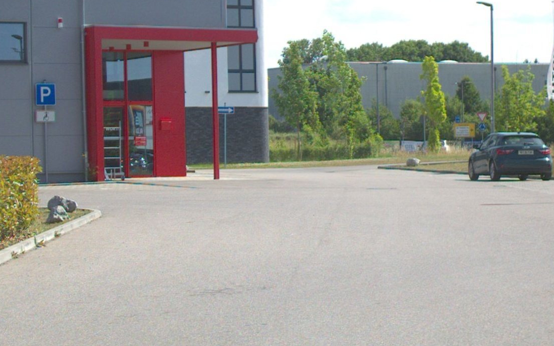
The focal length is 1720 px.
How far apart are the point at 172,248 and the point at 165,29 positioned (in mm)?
27827

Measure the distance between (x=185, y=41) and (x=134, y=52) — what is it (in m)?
3.50

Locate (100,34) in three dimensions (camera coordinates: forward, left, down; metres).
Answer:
(48.41, 4.99, -3.88)

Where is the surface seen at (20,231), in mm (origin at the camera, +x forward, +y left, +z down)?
(21458, 3219, 725)

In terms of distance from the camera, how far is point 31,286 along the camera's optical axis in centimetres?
1637

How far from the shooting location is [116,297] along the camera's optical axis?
1522 centimetres

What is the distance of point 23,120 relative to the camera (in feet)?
156

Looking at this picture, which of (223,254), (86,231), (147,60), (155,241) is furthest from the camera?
(147,60)

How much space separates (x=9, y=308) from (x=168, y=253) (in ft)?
21.3

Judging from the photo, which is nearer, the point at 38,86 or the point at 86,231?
the point at 86,231

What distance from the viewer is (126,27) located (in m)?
48.2

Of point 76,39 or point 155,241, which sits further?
point 76,39

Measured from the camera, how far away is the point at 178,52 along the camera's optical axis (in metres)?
54.3

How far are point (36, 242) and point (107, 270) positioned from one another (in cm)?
335

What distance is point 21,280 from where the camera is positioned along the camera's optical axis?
17.0 m

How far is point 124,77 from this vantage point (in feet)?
189

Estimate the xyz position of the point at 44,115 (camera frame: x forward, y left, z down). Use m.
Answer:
(47.70, 6.48, -1.58)

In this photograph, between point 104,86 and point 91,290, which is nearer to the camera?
point 91,290

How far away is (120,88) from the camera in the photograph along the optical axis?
48120 millimetres

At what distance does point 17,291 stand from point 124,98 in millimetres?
37965

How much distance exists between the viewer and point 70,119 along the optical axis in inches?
1883

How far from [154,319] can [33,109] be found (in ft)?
114

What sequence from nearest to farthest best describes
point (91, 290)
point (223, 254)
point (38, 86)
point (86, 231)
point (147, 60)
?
point (91, 290)
point (223, 254)
point (86, 231)
point (38, 86)
point (147, 60)
